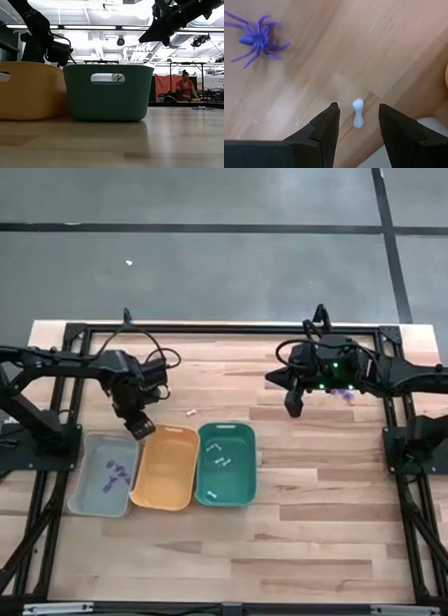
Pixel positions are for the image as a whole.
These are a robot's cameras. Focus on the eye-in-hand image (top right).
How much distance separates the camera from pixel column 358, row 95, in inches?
4.4 in from the camera.

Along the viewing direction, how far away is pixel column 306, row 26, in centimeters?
Somewhere near 8.6 cm.

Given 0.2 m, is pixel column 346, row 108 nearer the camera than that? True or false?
true

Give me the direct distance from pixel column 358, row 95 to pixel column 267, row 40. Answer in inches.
Somewhere around 2.7 in.

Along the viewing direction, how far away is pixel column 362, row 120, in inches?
I'd say 4.9 in.

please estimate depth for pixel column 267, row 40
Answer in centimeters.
That's 8.6 cm.

